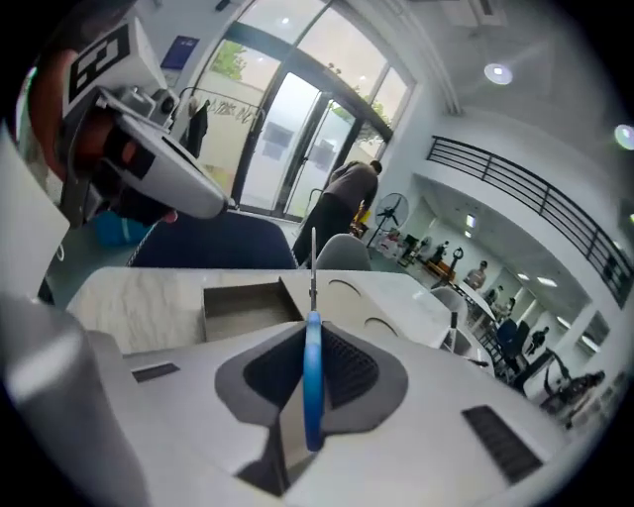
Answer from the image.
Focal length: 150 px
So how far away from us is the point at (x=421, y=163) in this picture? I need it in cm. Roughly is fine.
295 centimeters from the camera.
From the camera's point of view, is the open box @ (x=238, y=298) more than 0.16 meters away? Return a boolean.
True
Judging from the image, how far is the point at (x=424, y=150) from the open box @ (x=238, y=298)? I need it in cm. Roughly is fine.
Close to 464 centimeters.
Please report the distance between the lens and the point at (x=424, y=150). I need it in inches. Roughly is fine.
It's 112 inches away.
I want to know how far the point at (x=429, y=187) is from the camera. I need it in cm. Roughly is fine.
Depth: 394 centimeters.
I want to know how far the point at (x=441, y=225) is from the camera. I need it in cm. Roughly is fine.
Approximately 476 centimeters.
